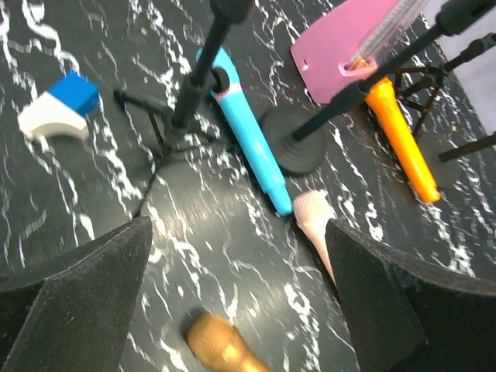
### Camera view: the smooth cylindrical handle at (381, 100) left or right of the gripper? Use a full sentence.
The smooth cylindrical handle at (381, 100) is positioned to the gripper's right.

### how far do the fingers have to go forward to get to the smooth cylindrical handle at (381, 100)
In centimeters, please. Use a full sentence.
The approach depth from the fingertips to the smooth cylindrical handle at (381, 100) is about 33.8 cm.

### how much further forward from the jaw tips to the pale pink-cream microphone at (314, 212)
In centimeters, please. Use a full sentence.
The fingertips would come level with the pale pink-cream microphone at (314, 212) after a forward move of 13.6 cm.

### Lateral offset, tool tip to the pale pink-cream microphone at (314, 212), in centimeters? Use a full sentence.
The TCP must translate sideways to align with the pale pink-cream microphone at (314, 212), by 9.0 cm to the right.

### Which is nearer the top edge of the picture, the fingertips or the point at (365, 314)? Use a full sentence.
The fingertips are nearer the top of the picture than the point at (365, 314).

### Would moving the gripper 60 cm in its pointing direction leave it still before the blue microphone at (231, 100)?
no

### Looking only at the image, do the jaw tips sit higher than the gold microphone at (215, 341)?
Yes.

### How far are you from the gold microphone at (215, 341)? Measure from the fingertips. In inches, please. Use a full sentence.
The straight-line distance between the gripper tips and the gold microphone at (215, 341) is 7.8 in.

